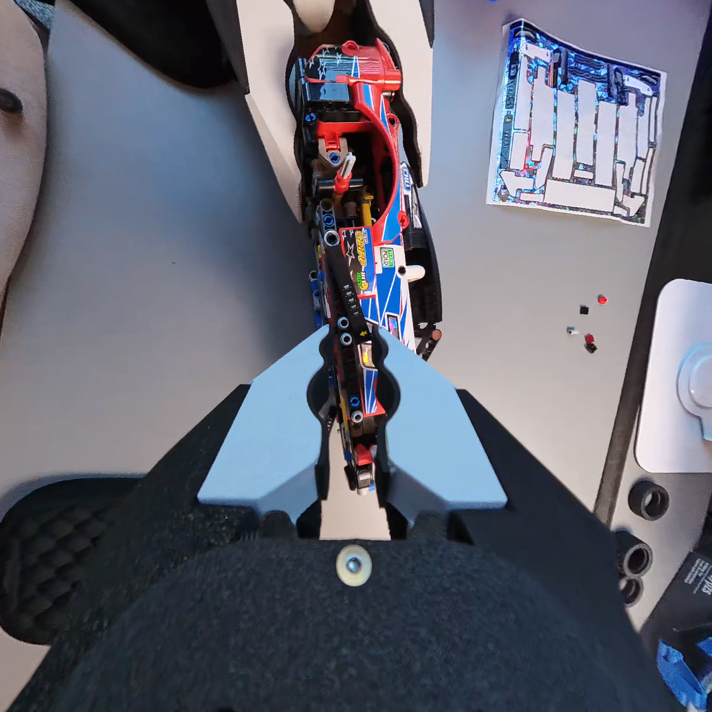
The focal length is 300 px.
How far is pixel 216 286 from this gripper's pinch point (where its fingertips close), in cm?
15.9

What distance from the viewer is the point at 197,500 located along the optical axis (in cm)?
6.3

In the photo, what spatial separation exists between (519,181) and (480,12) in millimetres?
154

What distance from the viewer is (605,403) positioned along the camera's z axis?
1.106 ft

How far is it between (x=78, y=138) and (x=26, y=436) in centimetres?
23.0

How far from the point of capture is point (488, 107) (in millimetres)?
284

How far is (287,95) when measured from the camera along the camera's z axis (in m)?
0.151

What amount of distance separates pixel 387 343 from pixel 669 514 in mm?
493

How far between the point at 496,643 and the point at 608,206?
41.5cm

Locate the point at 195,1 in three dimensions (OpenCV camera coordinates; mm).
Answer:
(-117, -257, 217)

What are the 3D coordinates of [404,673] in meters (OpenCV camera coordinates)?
(0.006, 0.042, 0.039)

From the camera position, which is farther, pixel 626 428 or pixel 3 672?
pixel 626 428

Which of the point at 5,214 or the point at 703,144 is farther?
the point at 703,144

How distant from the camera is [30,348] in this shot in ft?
0.746

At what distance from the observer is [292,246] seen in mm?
260

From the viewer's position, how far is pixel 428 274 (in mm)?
180

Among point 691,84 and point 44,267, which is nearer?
point 44,267

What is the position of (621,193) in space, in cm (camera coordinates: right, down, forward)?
(27.9, -17.1, 31.4)

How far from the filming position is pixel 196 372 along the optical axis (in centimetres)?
25.2

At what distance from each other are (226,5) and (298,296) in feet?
0.549

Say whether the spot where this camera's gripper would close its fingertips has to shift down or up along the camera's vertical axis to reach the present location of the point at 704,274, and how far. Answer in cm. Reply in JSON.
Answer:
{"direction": "up", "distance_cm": 8.1}

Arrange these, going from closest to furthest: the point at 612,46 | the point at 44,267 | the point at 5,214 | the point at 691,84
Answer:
the point at 5,214 → the point at 44,267 → the point at 612,46 → the point at 691,84

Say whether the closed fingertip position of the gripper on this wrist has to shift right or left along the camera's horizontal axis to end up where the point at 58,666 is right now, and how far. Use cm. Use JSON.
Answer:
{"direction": "left", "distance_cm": 4.2}

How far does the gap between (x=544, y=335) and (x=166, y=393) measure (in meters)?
0.367

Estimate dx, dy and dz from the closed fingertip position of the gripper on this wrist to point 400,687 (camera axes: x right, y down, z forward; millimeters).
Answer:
(6, 57, -115)

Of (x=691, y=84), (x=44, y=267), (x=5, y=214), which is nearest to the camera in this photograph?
(x=5, y=214)

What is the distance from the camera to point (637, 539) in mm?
340
